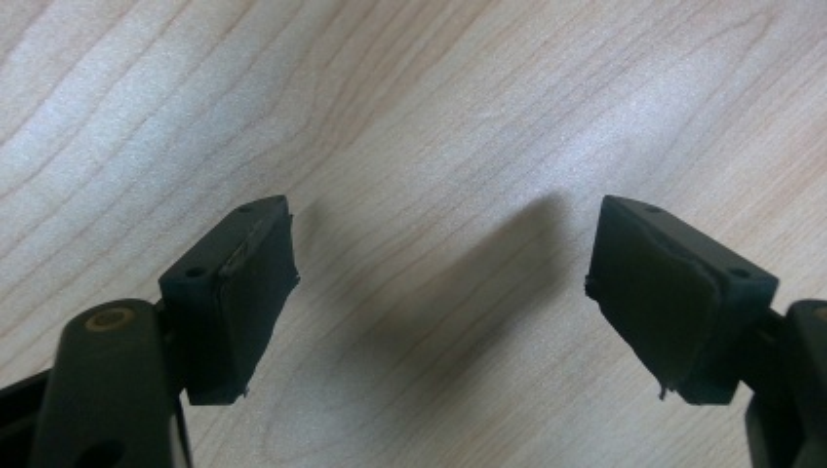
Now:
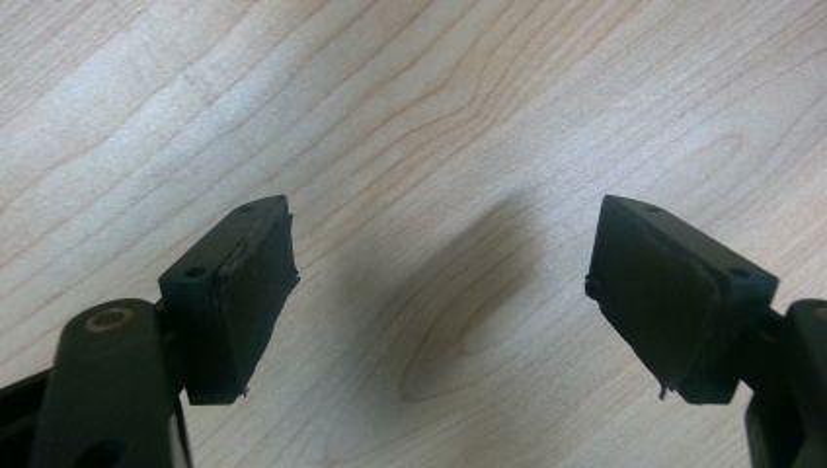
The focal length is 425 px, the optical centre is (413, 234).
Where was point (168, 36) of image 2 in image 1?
out of view
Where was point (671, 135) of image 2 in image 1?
[547, 146]
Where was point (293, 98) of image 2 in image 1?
[96, 137]
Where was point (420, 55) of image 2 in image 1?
[240, 75]
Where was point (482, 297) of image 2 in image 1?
[344, 344]
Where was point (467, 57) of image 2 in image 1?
[296, 73]
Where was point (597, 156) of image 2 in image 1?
[462, 177]
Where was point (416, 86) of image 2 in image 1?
[240, 112]
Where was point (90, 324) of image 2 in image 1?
on the gripper
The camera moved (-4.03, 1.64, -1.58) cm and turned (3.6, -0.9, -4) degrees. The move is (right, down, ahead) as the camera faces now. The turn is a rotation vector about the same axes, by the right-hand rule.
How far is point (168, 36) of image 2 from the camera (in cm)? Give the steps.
In image 1: out of view, so can't triangulate
Depth by eye ≈ 11.8 cm
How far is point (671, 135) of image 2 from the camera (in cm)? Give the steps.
In image 1: (547, 146)
Lens distortion: small
With the camera's turn undone = (547, 146) rotated by (-3.6, 0.9, 4) degrees = (558, 183)
Disparity in x = 558 − 671 = -113 px
Pixels from centre = 558 − 413 = 145 px
Depth = (focal length × move right − pixels from centre × move ahead) / disparity = (425 × (-4.03) − 145 × (-1.58)) / (-113) = (-1712.75 − (-229.1)) / (-113) = -1483.65 / (-113) = 13.1 cm
